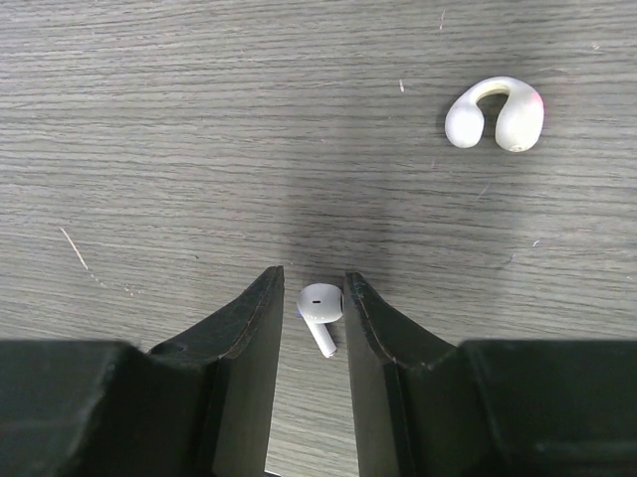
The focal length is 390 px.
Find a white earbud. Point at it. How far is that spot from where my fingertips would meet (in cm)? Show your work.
Where the fingertips would meet: pixel (312, 285), depth ≈ 14.9 cm
White earbud: pixel (319, 303), depth ≈ 14.9 cm
Ahead = object depth - fingertip depth = 14.9 - 14.9 = 0.0 cm
Right of the fingertips ≈ 0.3 cm
Down from the fingertips ≈ 0.7 cm
Total distance = √(ahead² + right² + down²) = √(0.0² + 0.3² + 0.7²) = 0.8 cm
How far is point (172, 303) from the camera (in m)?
0.18
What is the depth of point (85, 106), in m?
0.17
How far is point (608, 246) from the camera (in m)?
0.12
